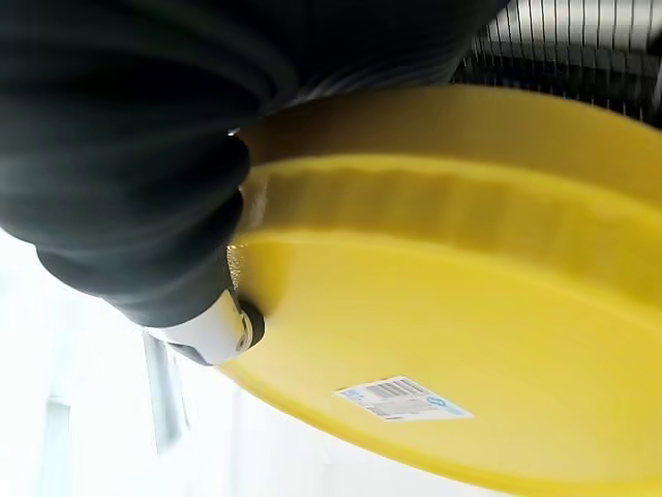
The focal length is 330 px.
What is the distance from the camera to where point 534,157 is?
0.188ft

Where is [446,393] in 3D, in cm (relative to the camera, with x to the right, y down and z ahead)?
(5.4, 5.3, 13.5)

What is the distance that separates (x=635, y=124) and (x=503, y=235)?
36mm

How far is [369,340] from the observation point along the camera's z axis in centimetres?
11.9

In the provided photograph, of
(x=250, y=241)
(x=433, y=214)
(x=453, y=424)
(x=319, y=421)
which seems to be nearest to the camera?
(x=433, y=214)

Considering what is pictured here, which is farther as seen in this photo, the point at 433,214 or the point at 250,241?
the point at 250,241

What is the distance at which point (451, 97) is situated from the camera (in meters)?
0.066

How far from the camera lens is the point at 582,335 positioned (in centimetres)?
8.3

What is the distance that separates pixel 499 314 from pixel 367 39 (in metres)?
0.073

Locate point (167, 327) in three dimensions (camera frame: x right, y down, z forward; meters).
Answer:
(-0.039, 0.017, 0.086)

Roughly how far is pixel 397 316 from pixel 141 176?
0.080m

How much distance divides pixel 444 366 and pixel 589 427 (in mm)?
58

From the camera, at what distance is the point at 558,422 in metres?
0.123

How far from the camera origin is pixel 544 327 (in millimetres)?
85

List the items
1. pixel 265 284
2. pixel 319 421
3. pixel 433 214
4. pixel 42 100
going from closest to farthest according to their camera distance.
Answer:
1. pixel 42 100
2. pixel 433 214
3. pixel 265 284
4. pixel 319 421

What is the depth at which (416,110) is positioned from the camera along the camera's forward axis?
0.066 meters

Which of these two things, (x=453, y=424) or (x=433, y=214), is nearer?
(x=433, y=214)

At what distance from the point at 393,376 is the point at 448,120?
0.343ft

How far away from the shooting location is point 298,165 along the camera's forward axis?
2.79 inches

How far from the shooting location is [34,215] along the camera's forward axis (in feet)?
0.167

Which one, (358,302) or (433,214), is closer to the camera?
(433,214)

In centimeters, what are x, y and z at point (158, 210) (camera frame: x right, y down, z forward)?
(-2.5, -0.9, 5.3)
